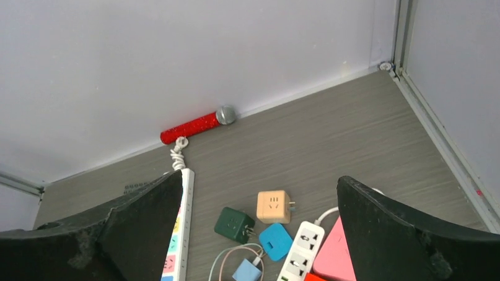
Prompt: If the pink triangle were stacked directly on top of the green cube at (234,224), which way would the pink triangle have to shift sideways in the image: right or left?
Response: left

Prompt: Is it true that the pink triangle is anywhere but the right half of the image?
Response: no

